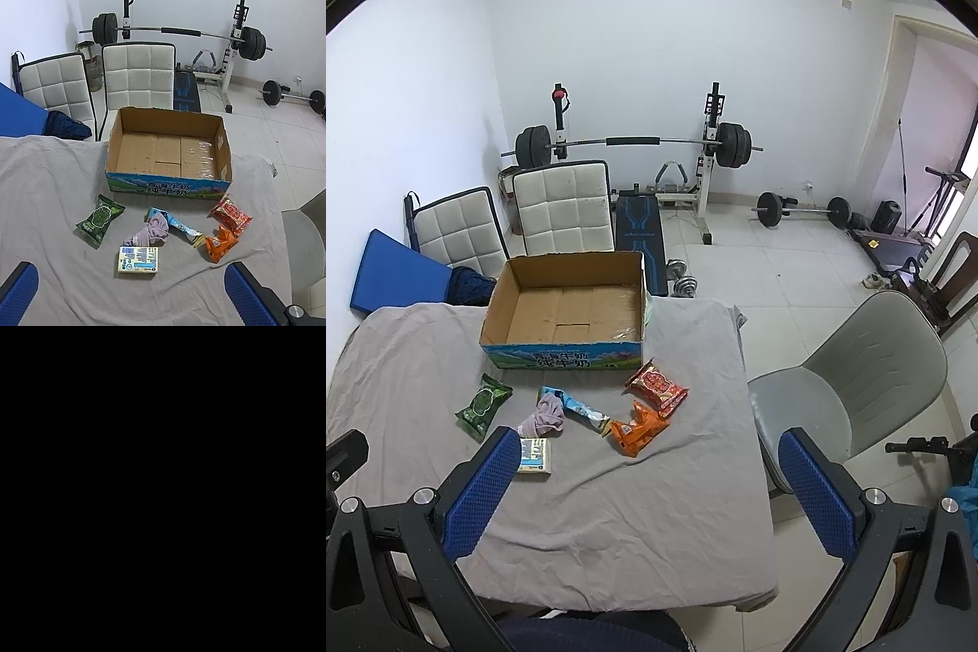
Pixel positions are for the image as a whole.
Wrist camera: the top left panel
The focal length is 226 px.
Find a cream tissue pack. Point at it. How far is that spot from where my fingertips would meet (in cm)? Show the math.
Where the fingertips would meet: at (132, 250), depth ≈ 13.1 cm
Cream tissue pack: at (138, 259), depth ≈ 53.2 cm
Forward = object depth - fingertip depth = 53.2 - 13.1 = 40.1 cm
Right of the fingertips ≈ 1.4 cm
Down from the fingertips ≈ 13.2 cm
Straight-line distance = sqrt(forward^2 + right^2 + down^2) = sqrt(40.1^2 + 1.4^2 + 13.2^2) = 42.2 cm
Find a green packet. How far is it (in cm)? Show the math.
Pixel: (100, 221)
Opposite edges: (86, 237), (112, 200)
Size in the image = sqrt((112 - 86)^2 + (237 - 200)^2) = 45 px
True size ≈ 12.6 cm
Depth = focal length * true size / size in the image = 226 * 12.6 / 45 = 63.3 cm
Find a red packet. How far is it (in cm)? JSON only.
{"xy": [231, 215], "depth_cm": 60.3}
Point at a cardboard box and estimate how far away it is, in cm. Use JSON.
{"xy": [168, 147], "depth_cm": 74.6}
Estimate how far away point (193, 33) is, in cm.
151.3
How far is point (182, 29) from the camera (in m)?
1.512
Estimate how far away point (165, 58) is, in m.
1.063
